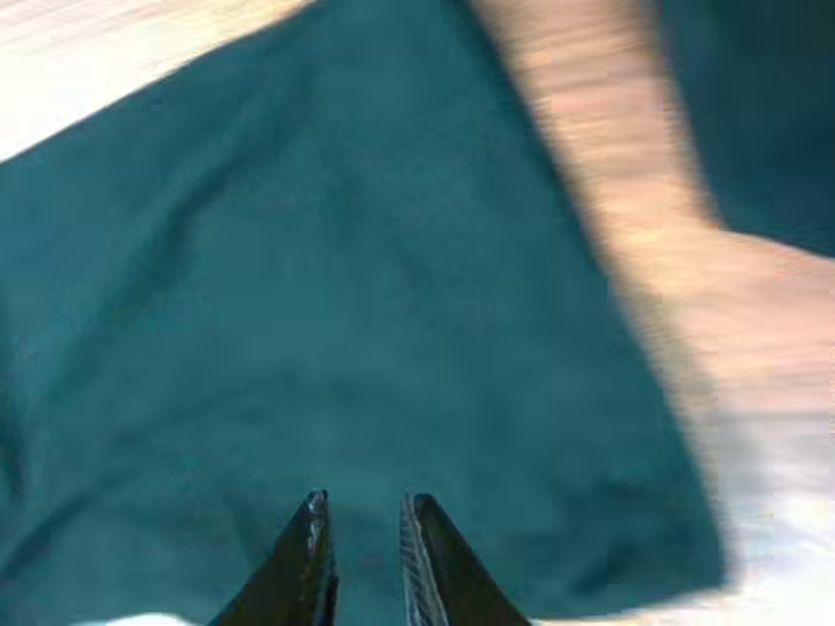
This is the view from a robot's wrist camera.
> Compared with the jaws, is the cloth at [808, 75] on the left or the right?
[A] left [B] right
B
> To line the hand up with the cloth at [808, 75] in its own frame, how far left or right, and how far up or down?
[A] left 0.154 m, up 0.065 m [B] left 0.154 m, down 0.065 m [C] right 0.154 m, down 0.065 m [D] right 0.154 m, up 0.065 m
D
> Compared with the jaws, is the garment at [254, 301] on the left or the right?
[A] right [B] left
B
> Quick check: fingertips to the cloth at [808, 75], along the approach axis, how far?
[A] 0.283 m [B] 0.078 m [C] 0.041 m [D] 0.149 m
D
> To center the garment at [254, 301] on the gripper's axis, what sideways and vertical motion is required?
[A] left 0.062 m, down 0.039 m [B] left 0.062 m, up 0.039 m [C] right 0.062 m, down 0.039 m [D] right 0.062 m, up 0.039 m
A
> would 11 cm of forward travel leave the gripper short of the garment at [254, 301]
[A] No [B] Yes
B
